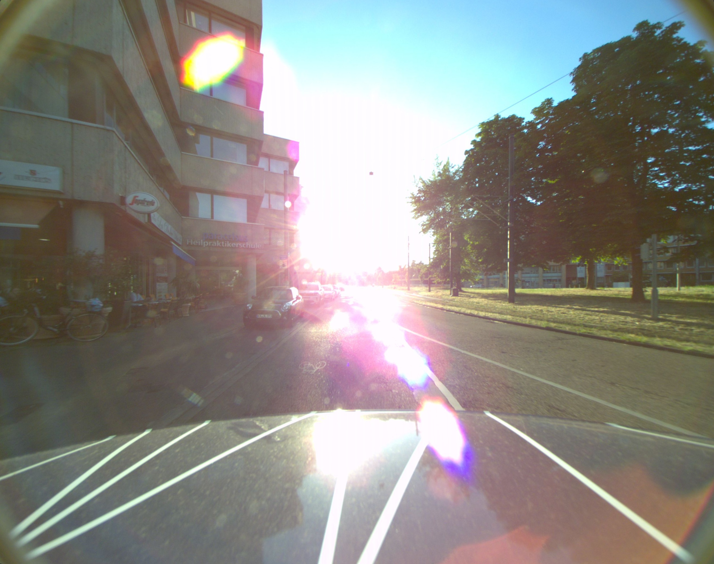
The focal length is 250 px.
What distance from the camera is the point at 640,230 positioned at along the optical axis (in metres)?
12.5

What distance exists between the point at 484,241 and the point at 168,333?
69.6 ft

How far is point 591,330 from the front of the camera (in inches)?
340

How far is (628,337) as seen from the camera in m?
7.49

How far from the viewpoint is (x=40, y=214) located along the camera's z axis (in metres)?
6.05

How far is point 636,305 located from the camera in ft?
40.4

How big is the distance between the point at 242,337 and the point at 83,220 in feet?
17.0

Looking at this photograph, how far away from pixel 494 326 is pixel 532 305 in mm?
7198

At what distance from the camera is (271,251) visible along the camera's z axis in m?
26.5

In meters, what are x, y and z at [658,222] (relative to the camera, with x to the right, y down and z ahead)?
(13.57, -2.80, 11.34)

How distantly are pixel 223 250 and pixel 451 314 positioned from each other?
14484 millimetres

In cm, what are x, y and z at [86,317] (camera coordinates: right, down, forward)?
(-639, 77, 590)

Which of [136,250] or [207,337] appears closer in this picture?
[207,337]

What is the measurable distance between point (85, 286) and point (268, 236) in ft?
71.1

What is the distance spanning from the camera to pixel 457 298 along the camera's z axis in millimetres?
22997

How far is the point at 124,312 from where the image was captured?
732 centimetres

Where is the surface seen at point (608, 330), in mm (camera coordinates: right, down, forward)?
(8516, 1557, 8532)

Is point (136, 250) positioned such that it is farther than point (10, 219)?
Yes

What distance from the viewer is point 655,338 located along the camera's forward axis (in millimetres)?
7328

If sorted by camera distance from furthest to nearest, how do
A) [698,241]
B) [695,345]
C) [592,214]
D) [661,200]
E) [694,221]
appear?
[592,214], [661,200], [694,221], [698,241], [695,345]

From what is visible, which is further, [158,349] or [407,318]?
[407,318]

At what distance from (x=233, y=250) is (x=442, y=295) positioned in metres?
21.6

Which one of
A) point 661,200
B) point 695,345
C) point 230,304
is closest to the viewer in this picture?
point 695,345
